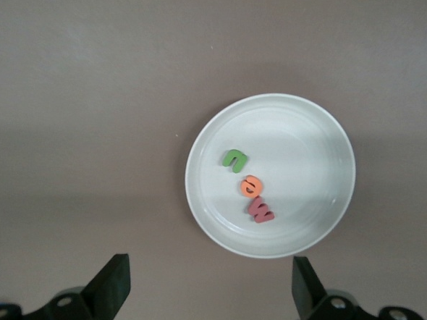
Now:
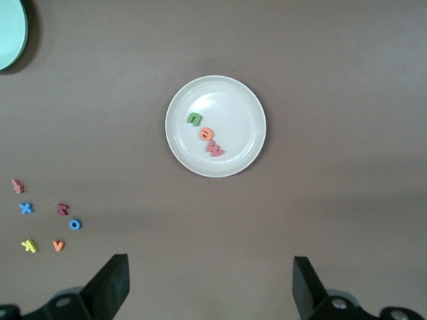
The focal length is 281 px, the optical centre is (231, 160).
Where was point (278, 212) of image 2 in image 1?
hidden
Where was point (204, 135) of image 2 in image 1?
[248, 189]
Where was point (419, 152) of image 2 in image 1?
out of view
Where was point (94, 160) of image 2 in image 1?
[44, 210]
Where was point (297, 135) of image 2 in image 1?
[390, 200]
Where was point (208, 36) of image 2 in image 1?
[278, 23]
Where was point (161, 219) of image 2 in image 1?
[156, 309]
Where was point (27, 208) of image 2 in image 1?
out of view
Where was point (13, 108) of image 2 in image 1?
out of view
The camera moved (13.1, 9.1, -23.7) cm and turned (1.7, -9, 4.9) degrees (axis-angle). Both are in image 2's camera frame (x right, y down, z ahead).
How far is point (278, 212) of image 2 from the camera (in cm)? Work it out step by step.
In image 1: hidden, so can't triangulate
Depth by eye ≈ 59.4 cm
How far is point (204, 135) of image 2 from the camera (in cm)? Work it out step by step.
In image 1: (248, 189)
Lens distortion: small
Without the rotation = (248, 189) rotated by (-1.7, 9, -4.9) degrees = (296, 195)
Disparity in x = 296 − 204 = 92 px
Pixels from centre = 296 − 231 = 65 px
Depth = (focal length × move right − pixels from centre × move ahead) ÷ disparity = (281 × 13.1 − 65 × (-23.7)) ÷ 92 = (3681.1 − (-1540.5)) ÷ 92 = 5221.6 ÷ 92 = 56.8 cm
